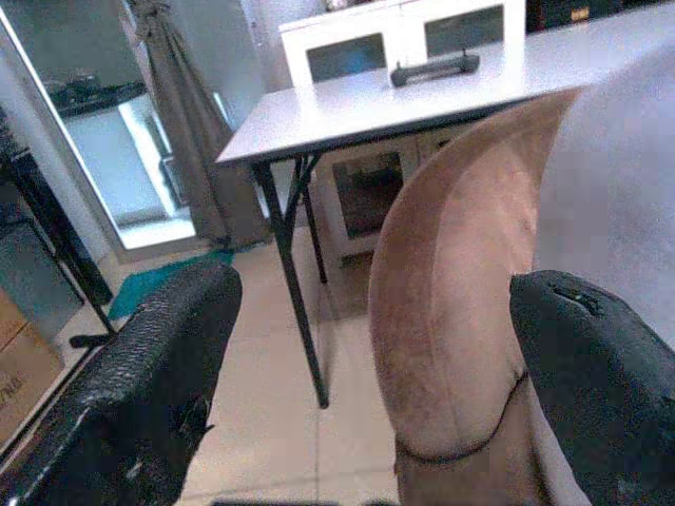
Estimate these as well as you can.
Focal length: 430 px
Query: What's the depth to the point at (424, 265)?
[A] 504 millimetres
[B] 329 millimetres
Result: A
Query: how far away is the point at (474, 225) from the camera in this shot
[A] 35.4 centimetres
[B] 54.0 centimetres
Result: B
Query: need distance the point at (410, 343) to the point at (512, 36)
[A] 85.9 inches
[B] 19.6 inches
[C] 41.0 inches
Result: C
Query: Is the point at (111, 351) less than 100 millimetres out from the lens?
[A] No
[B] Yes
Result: B
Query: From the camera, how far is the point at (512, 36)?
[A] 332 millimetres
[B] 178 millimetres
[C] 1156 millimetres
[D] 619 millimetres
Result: C
